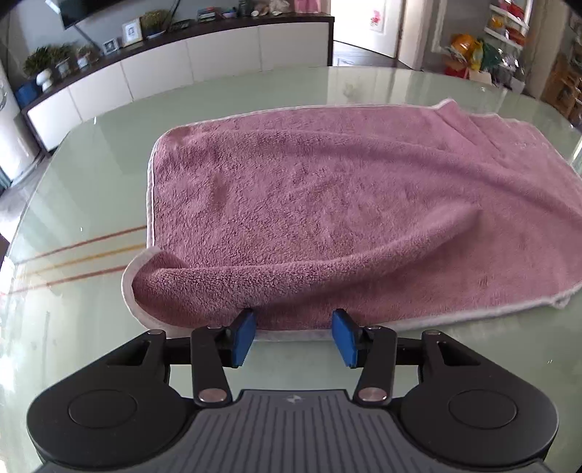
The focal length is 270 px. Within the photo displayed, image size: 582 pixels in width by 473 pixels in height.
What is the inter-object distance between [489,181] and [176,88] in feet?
1.653

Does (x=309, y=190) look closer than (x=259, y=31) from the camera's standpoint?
Yes

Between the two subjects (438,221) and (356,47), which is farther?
(356,47)

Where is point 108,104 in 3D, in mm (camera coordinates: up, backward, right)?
(899, -1191, -1123)

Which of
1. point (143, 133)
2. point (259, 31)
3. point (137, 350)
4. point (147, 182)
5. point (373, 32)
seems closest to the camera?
point (137, 350)

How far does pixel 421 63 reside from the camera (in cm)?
170.3

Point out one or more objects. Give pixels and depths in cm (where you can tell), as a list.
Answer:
- long white sideboard (182,69): 118.3 cm
- green glass table (91,175)
- pink towel (327,218): 21.0 cm

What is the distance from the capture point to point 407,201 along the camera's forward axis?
219mm

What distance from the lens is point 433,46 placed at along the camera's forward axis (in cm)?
155.0

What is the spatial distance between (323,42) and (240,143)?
4.864 feet

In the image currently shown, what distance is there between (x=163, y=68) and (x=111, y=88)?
34.9 centimetres

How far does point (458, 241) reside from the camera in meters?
0.183

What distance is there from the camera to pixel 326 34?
116.5cm

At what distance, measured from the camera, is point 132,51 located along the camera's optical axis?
1.005m

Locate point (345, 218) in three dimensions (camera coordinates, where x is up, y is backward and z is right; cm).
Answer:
(2.6, -21.0, 4.1)

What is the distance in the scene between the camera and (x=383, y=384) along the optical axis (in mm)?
66

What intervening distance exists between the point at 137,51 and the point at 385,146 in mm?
1587

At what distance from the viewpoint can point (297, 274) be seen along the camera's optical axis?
0.156 meters
